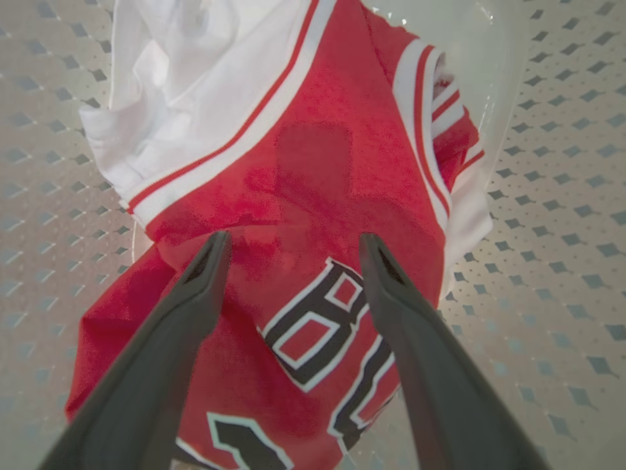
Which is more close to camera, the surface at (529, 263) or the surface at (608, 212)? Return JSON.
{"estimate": "surface at (608, 212)"}
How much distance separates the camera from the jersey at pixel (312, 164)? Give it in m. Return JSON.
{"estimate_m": 0.138}
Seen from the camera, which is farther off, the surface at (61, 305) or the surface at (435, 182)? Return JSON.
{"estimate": "surface at (435, 182)"}
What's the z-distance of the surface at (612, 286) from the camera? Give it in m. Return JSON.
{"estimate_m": 0.128}
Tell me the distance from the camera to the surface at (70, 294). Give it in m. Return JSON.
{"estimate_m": 0.126}
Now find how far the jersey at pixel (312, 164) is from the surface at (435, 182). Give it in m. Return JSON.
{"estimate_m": 0.071}
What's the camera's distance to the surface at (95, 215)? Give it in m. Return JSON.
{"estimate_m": 0.136}
